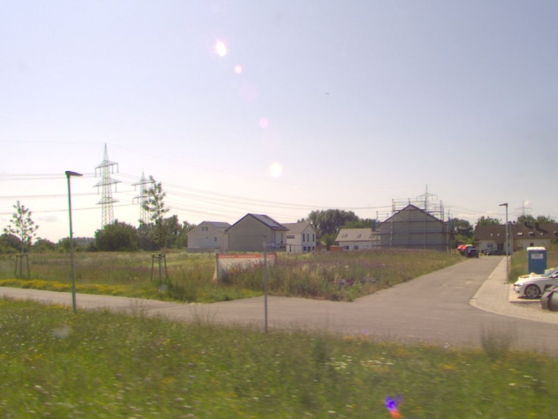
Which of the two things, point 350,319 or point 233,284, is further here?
point 233,284

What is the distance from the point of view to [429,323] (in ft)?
54.0

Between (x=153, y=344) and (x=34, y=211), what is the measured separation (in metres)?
32.6

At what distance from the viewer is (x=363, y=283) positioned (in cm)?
3118

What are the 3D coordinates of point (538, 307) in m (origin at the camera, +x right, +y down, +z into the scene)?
(10.72, 3.89, 20.61)

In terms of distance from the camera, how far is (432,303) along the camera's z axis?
23.0m

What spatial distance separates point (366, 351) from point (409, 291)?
18.9m

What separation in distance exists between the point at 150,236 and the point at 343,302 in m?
11.6

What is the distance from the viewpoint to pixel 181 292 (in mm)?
24707

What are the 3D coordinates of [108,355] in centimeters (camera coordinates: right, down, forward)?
(-297, 247, 934)

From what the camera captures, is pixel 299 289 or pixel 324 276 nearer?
pixel 299 289

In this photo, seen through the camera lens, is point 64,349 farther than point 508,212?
No

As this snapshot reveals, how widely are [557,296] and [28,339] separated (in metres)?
17.8

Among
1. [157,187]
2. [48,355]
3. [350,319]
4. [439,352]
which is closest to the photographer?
[48,355]

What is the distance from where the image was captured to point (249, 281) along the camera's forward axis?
28394mm

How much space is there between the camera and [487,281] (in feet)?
118

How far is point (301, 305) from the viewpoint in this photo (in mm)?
22288

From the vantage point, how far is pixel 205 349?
30.0ft

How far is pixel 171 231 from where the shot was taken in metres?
28.8

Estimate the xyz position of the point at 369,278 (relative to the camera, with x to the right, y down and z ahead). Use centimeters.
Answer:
(559, 407, 3159)

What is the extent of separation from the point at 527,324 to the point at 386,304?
7277mm

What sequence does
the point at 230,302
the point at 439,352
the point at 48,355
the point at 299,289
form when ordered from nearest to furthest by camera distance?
1. the point at 48,355
2. the point at 439,352
3. the point at 230,302
4. the point at 299,289

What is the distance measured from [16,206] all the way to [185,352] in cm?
3279
